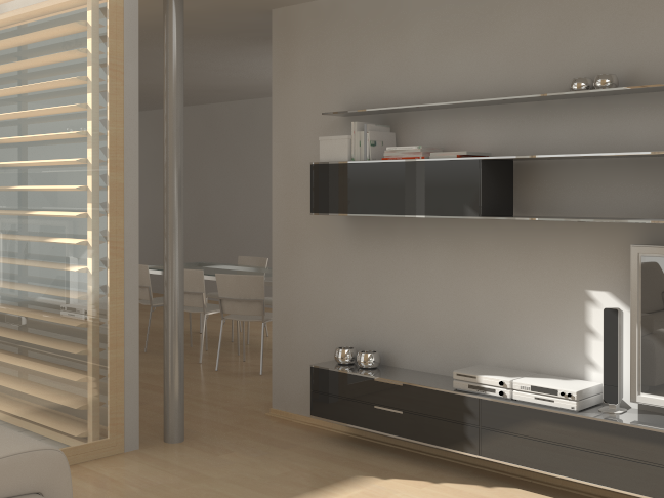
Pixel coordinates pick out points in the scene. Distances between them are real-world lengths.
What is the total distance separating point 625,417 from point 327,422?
6.87ft

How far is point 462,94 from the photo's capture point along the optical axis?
16.3ft

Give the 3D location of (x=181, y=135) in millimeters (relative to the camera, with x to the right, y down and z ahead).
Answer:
(-890, -671, 5334)

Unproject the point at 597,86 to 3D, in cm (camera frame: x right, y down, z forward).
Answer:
(124, -76, 425)

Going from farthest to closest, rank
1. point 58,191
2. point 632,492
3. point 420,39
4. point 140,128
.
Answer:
point 140,128, point 420,39, point 58,191, point 632,492

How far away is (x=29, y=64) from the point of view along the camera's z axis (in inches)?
184

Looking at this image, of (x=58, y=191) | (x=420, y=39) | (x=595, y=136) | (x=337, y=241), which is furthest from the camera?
(x=337, y=241)

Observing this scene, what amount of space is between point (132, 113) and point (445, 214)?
6.16 ft

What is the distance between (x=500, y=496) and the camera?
4.53 m

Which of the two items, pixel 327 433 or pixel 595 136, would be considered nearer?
pixel 595 136

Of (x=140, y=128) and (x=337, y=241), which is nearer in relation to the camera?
(x=337, y=241)

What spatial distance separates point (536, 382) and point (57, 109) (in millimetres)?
2844

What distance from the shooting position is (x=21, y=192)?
4.67 metres

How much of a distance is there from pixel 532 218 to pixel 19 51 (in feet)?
8.96

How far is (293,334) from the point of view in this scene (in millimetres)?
5953

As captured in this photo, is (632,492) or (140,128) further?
(140,128)

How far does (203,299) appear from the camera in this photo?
7925 millimetres

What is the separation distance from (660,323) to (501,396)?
85 centimetres

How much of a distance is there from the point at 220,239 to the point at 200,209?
1.95 feet

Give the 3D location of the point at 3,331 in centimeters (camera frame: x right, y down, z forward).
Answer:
(-168, 42, 464)

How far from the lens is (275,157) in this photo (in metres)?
6.00

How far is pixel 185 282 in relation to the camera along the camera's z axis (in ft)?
26.2

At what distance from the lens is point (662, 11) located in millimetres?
4188
